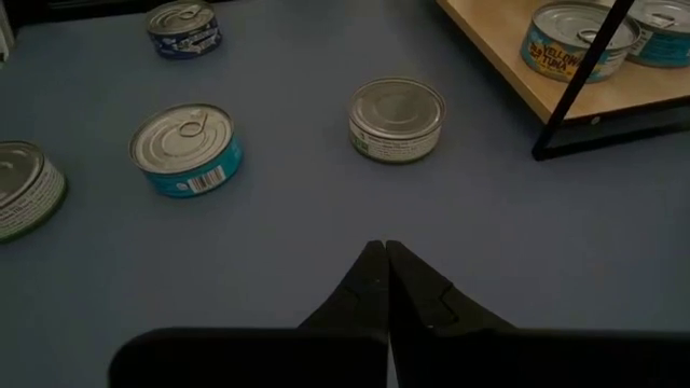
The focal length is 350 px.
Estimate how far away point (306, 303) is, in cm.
23.6
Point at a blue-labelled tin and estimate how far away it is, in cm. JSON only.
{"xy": [660, 50], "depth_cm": 30.3}
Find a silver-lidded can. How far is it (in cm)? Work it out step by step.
Location: (396, 104)
Opposite edges: (349, 120), (442, 120)
Apparent span = 442 − 349 = 93 px
Real span ≈ 7.9 cm
Depth = focal length × real span / apparent span = 350 × 7.9 / 93 = 29.7 cm
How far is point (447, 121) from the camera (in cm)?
34.4
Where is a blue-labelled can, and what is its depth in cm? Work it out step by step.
Location: (185, 151)
Opposite edges: (138, 166), (233, 135)
Apparent span = √((233 − 138)² + (166 − 135)²) = 100 px
Real span ≈ 7.8 cm
Depth = focal length × real span / apparent span = 350 × 7.8 / 100 = 27.3 cm
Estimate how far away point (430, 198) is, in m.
0.287
